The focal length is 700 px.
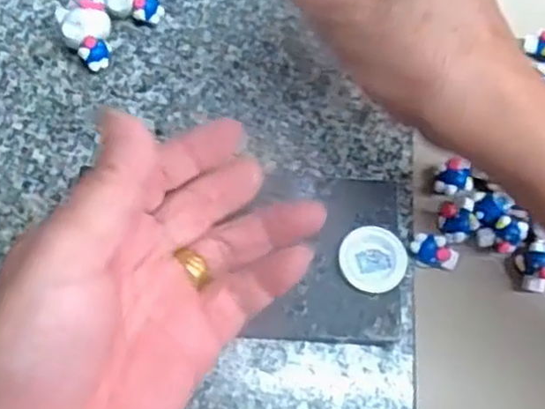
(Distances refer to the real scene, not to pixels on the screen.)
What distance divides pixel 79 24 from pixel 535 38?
23.2cm

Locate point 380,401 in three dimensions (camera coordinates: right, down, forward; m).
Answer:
(0.048, 0.089, 0.325)

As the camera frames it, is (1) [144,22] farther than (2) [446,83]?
Yes

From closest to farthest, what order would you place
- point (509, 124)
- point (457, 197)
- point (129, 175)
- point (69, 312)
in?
1. point (69, 312)
2. point (129, 175)
3. point (509, 124)
4. point (457, 197)

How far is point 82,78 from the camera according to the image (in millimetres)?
352

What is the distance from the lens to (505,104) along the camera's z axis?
9.82 inches

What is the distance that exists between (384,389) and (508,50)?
15.8 cm

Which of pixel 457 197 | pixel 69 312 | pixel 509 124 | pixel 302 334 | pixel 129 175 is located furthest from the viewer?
pixel 457 197

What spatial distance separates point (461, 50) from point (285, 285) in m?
0.102

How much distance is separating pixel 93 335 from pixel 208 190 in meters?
0.091

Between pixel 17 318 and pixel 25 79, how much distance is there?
0.196 m

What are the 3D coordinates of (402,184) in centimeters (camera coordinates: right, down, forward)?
(6.3, -1.0, 35.5)

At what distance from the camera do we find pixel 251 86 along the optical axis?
362 millimetres

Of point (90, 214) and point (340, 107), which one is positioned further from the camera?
point (340, 107)

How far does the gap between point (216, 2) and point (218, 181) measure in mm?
137

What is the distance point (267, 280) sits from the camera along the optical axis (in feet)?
0.841

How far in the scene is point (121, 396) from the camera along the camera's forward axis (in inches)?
8.46

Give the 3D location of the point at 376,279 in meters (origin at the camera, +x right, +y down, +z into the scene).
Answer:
(0.045, 0.033, 0.317)

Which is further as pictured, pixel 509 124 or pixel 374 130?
pixel 374 130

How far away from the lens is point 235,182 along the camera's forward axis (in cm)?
28.2

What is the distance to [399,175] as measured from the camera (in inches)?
13.98

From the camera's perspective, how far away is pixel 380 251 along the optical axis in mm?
319

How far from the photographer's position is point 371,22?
10.01 inches
